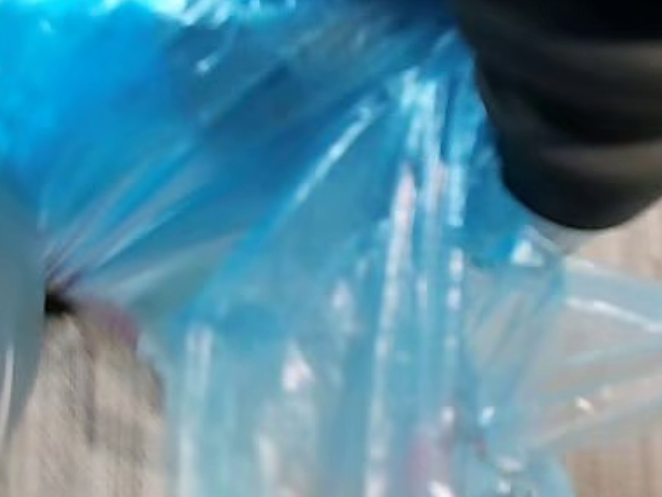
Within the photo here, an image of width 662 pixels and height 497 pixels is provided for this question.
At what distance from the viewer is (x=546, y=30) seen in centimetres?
6.3

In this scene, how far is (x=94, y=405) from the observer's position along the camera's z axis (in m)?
0.58

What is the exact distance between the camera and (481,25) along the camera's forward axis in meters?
0.07

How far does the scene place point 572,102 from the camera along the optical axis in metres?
0.07

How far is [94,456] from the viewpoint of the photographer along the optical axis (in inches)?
22.85

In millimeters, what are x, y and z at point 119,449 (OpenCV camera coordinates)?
(-218, 209, 590)

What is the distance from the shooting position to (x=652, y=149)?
0.07 meters

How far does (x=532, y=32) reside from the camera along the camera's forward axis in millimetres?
64

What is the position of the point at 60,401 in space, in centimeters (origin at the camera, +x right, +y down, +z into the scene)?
(-26.9, 15.3, 57.1)

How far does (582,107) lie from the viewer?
0.223 ft

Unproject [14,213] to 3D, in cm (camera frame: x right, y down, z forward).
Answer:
(-8.2, -0.9, 14.8)

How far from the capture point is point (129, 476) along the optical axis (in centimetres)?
59.3
